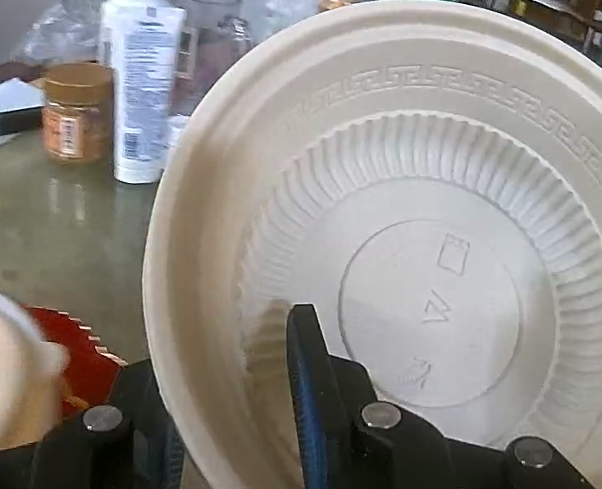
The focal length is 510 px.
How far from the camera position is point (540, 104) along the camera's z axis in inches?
5.13

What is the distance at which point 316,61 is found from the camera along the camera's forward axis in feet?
0.39

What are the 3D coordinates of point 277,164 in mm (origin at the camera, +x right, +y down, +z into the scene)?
(-6, -20, 124)

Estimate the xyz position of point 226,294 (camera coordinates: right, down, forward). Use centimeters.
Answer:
(-1.6, 1.1, 11.2)

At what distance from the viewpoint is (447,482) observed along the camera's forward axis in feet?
0.22

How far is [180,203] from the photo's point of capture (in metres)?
0.10

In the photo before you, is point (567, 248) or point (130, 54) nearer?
point (567, 248)

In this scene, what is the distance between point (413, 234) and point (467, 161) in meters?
0.03

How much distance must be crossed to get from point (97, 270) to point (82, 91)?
15.4 centimetres

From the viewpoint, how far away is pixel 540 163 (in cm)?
13.9

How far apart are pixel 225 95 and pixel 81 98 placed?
0.34 metres

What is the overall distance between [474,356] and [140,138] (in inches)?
13.55

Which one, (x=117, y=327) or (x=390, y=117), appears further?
(x=117, y=327)

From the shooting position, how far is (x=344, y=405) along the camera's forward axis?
0.284 feet

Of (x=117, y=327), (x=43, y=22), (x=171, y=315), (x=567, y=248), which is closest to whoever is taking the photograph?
(x=171, y=315)

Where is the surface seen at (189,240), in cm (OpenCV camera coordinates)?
(-2.3, -0.1, 10.1)

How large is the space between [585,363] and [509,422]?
1.07 inches

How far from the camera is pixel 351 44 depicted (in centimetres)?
12.0

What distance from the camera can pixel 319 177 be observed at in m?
0.13

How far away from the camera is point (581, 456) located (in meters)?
0.11

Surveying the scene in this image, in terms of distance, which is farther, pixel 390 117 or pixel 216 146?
pixel 390 117

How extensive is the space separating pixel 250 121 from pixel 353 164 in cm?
3.5

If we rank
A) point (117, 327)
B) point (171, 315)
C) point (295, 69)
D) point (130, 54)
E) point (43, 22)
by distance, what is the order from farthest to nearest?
point (43, 22) → point (130, 54) → point (117, 327) → point (295, 69) → point (171, 315)
